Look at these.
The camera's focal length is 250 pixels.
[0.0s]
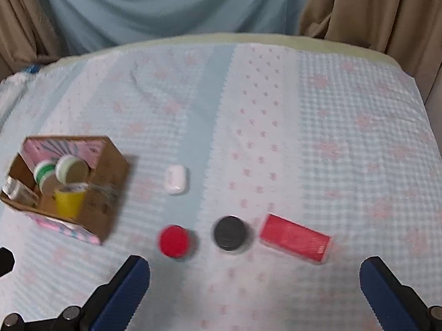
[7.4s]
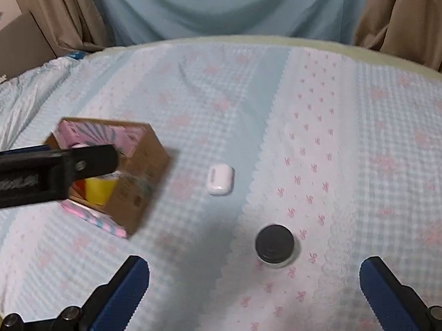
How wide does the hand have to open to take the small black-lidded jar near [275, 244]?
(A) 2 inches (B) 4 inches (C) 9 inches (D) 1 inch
A

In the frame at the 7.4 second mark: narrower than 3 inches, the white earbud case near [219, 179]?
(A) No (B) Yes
B

